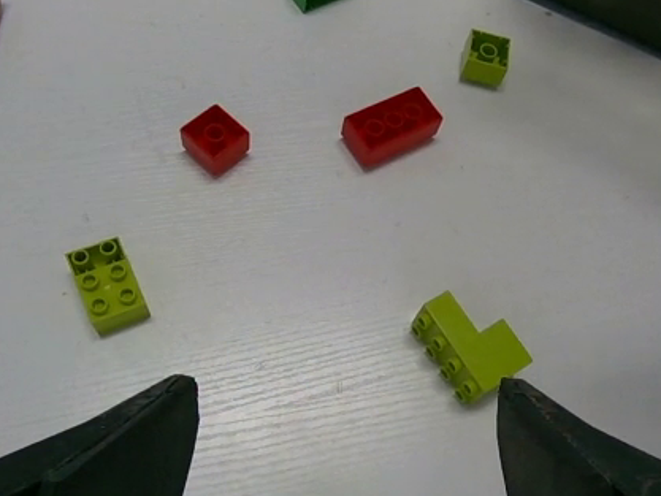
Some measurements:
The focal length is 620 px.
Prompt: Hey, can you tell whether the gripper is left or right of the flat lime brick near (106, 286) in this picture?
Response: right

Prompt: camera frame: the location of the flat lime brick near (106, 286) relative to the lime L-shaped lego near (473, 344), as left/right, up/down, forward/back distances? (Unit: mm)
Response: 211 left, then 34 up, then 12 back

